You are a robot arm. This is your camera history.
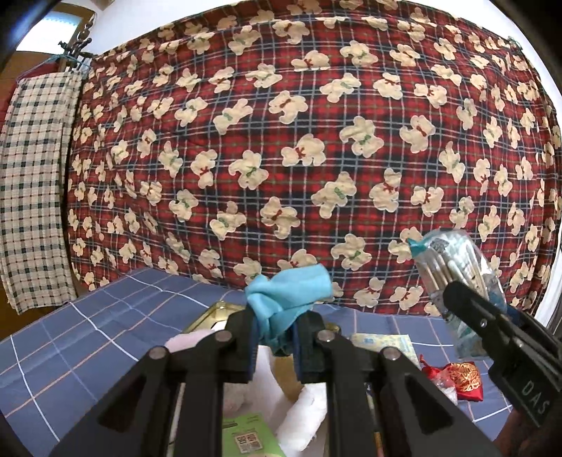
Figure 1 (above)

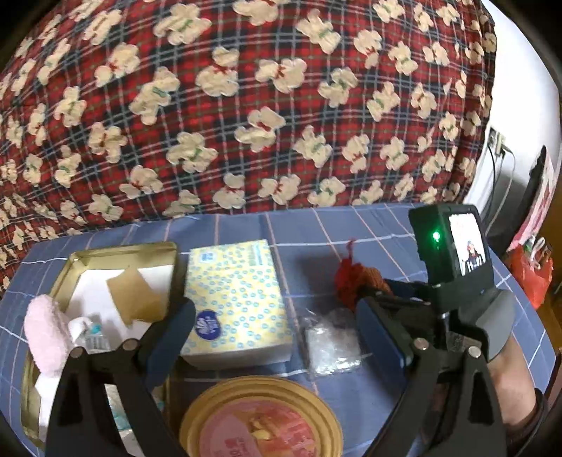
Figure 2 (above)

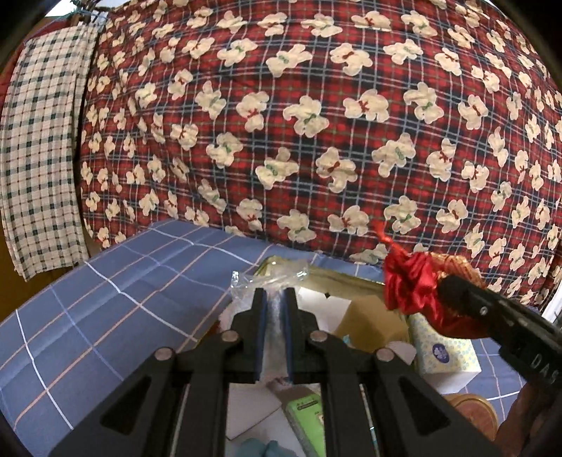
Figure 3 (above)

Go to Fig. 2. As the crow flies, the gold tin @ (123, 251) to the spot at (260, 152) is 26 cm.
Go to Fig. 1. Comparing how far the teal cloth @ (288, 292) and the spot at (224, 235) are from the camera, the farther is the spot at (224, 235).
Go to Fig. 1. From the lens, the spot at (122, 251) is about 56 cm away.
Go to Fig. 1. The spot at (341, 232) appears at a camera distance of 37 cm.
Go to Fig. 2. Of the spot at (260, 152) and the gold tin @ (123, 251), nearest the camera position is the gold tin @ (123, 251).
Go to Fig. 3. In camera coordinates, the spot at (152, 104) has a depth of 36 cm.
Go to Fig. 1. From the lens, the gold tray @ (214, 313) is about 32 cm away.
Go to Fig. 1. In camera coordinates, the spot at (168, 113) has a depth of 38 cm.
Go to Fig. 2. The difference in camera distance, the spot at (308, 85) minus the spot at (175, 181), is -6 cm.
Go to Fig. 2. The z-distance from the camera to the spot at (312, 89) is 27 cm.
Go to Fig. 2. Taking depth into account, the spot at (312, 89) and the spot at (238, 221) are 25 cm apart.
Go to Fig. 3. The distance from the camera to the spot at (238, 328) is 9 cm.
